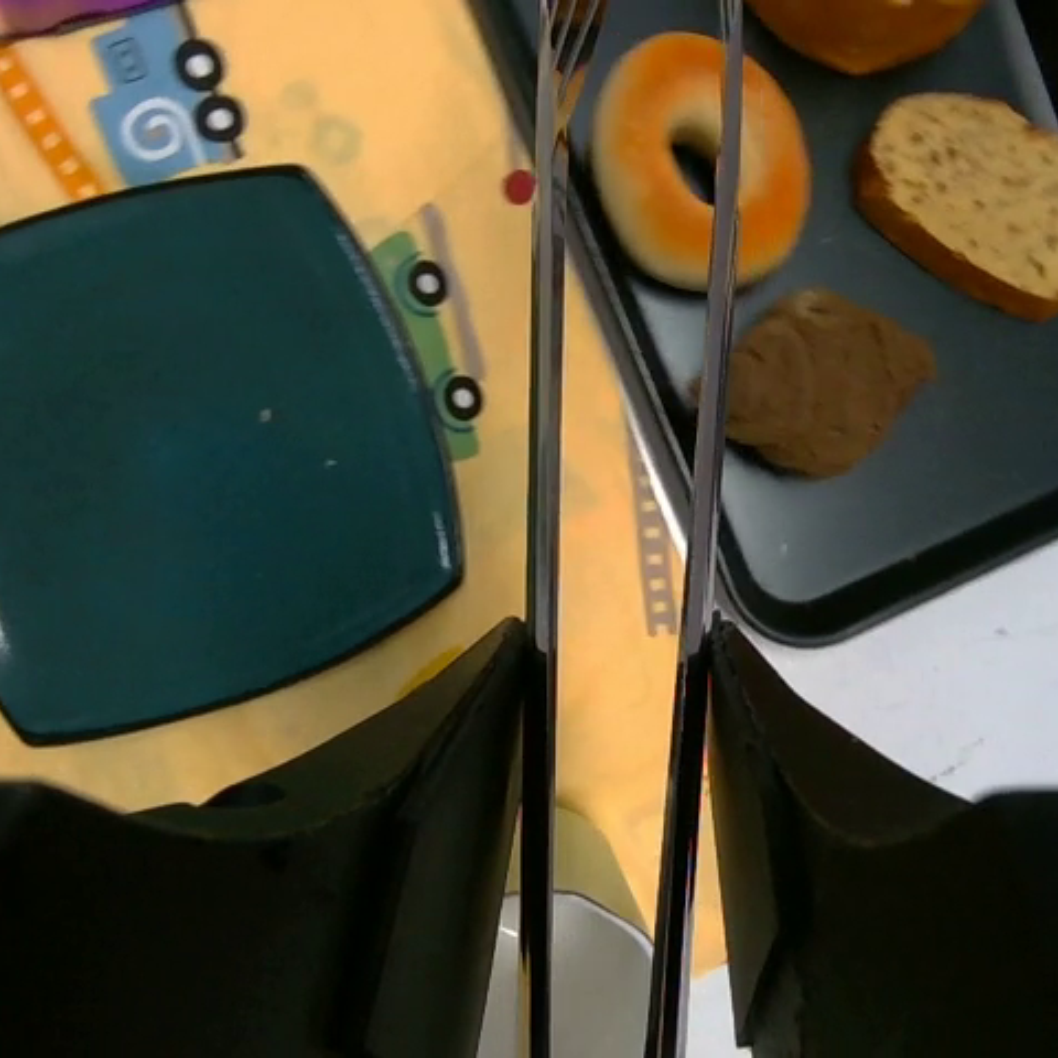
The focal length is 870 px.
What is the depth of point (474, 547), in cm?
34.7
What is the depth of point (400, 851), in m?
0.072
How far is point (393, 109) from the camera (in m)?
0.338
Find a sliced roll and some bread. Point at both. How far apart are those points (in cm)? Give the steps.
Sliced roll: at (984, 197), depth: about 35.6 cm
Bread: at (699, 155), depth: about 33.4 cm
Offset across the image: about 11.9 cm
Depth offset = 35.6 - 33.4 = 2.2 cm
Distance = sqrt(offset across the image^2 + depth offset^2) = sqrt(11.9^2 + 2.2^2) = 12.1 cm
